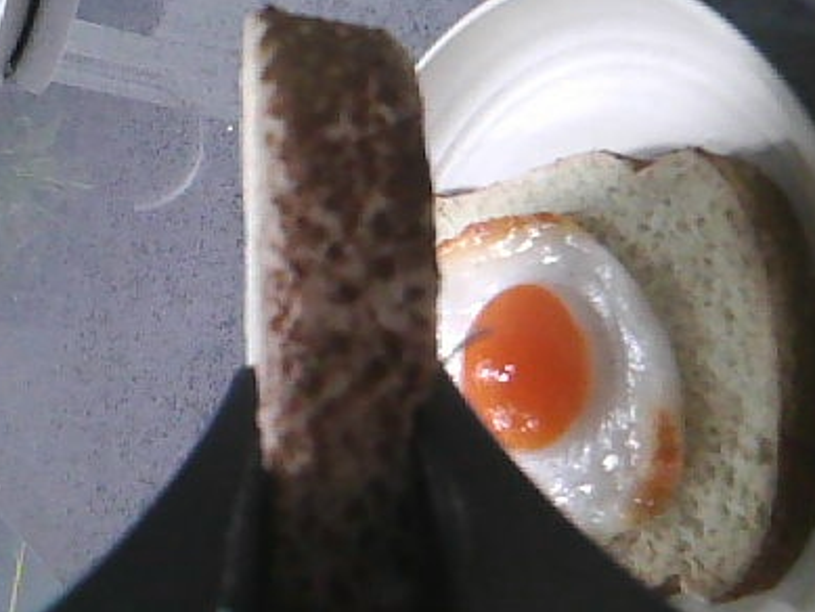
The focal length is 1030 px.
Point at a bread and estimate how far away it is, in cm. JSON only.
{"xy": [700, 227], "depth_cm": 21.2}
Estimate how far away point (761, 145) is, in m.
0.210
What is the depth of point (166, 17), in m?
0.619
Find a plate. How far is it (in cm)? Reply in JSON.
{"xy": [579, 59], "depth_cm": 27.3}
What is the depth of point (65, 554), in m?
0.578
